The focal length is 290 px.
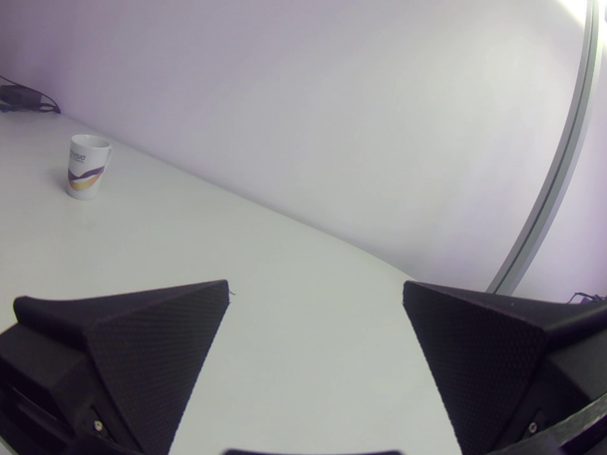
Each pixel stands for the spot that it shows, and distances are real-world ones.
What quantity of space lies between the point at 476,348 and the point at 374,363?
351 millimetres

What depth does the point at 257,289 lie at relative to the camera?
43.4cm

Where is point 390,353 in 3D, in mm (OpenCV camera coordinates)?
(131, 196, 403)

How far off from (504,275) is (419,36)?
2.267ft

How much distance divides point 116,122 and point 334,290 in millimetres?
855

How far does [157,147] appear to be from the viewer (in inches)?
31.09

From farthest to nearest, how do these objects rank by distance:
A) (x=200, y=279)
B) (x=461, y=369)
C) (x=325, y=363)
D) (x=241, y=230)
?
1. (x=241, y=230)
2. (x=200, y=279)
3. (x=325, y=363)
4. (x=461, y=369)

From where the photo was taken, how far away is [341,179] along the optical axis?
78.6 centimetres

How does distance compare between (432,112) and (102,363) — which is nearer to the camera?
(102,363)

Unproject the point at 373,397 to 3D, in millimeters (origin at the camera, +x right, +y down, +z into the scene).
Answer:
(82, 209, 303)

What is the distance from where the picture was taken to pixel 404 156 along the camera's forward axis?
0.751 metres

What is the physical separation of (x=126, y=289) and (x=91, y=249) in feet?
0.299

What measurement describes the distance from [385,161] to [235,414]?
27.81 inches

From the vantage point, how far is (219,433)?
0.640 feet

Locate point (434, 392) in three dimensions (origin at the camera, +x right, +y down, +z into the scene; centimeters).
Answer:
(18.4, 24.3, 33.9)

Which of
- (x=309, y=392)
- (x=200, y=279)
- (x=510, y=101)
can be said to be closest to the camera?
(x=309, y=392)

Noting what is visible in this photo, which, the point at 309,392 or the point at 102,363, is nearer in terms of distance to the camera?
the point at 102,363

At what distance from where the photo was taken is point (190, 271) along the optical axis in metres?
0.395

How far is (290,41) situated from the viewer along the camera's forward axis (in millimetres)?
669

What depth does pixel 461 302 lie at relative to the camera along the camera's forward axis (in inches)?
2.78

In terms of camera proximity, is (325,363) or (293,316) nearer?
(325,363)

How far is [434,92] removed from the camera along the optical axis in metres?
0.685

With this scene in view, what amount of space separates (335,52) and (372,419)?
0.799 meters
